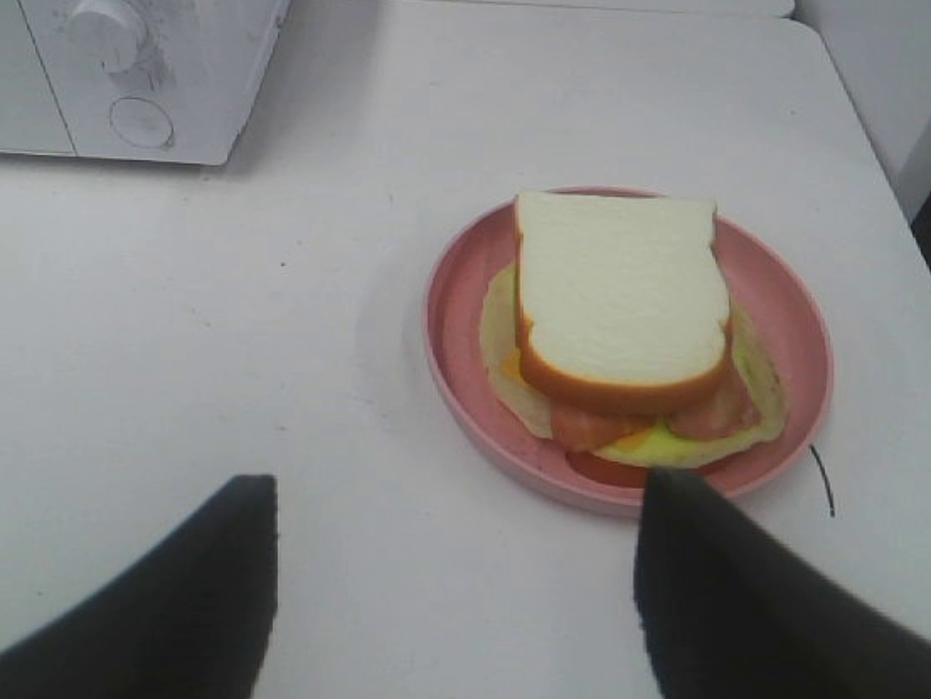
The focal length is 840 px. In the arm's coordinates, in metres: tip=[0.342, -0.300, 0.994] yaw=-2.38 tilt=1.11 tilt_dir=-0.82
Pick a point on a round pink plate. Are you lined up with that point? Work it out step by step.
Round pink plate: pixel (457, 302)
Spot straight below the gripper: below the picture
Offset right in the picture: about 0.014 m
Offset up in the picture: about 0.251 m
Picture right, in the arm's axes = (cos(yaw), sin(yaw)) = (cos(-2.38), sin(-2.38)) = (-0.724, -0.690)
Picture up, in the arm's axes = (-sin(yaw), cos(yaw)) = (0.690, -0.724)
Move = offset right * picture right + offset up * picture up = 0.014 * (-0.724, -0.690) + 0.251 * (0.690, -0.724) = (0.163, -0.191) m
Target = tip + move = (0.342, -0.300) + (0.163, -0.191) = (0.505, -0.491) m
Length of the move = sqrt(0.163^2 + (-0.191)^2) = 0.251 m
Lined up (within 0.02 m)? 0.251 >= 0.02, so no
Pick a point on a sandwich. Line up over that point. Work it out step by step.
Sandwich: pixel (620, 310)
Spot straight below the gripper: below the picture
Offset right in the picture: about 0.090 m
Offset up in the picture: about 0.214 m
Picture right, in the arm's axes = (cos(yaw), sin(yaw)) = (cos(-2.38), sin(-2.38)) = (-0.724, -0.690)
Picture up, in the arm's axes = (-sin(yaw), cos(yaw)) = (0.690, -0.724)
Move = offset right * picture right + offset up * picture up = 0.090 * (-0.724, -0.690) + 0.214 * (0.690, -0.724) = (0.082, -0.217) m
Target = tip + move = (0.342, -0.300) + (0.082, -0.217) = (0.424, -0.517) m
Length of the move = sqrt(0.082^2 + (-0.217)^2) = 0.232 m
Lined up already (within 0.02 m)? 0.232 >= 0.02, so no
